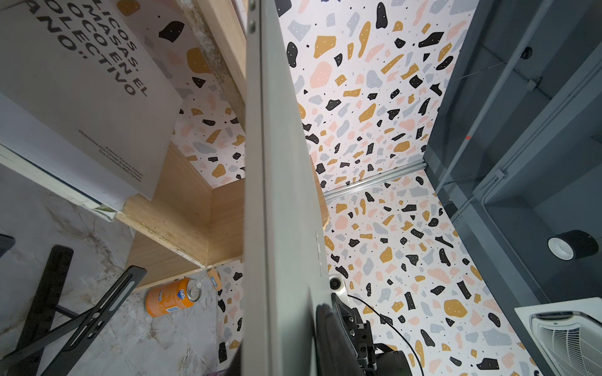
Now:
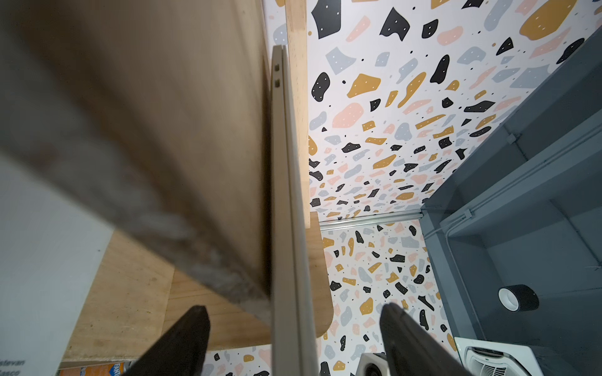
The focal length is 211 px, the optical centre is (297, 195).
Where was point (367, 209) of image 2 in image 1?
[370, 168]
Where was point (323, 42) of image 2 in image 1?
[282, 18]
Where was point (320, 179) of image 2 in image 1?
[316, 141]
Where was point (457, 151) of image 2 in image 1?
[432, 88]
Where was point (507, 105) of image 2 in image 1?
[456, 31]
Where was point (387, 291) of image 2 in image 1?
[403, 239]
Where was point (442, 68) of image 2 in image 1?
[382, 14]
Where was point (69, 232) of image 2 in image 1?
[149, 131]
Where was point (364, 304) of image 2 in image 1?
[383, 253]
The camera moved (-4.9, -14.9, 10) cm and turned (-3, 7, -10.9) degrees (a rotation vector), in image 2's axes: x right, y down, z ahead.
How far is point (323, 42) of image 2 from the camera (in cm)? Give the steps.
Same point in image 1: (282, 18)
Lens distortion: small, but non-square pixels can throw off triangulation
Depth ≈ 28.7 cm
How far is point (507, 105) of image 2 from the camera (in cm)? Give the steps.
Same point in image 1: (456, 31)
Lens distortion: small, but non-square pixels can throw off triangulation
Depth ≈ 43.8 cm
